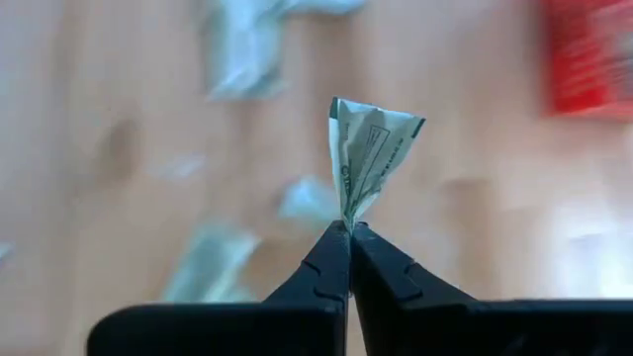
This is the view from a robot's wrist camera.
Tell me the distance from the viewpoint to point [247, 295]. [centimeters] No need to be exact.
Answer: 18 cm
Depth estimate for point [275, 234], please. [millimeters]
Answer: 188 mm
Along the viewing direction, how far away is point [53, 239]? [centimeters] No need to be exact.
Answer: 17 cm
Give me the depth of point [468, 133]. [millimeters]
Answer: 219 mm
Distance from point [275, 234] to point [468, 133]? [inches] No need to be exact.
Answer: 6 in
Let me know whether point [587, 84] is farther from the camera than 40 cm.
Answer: no
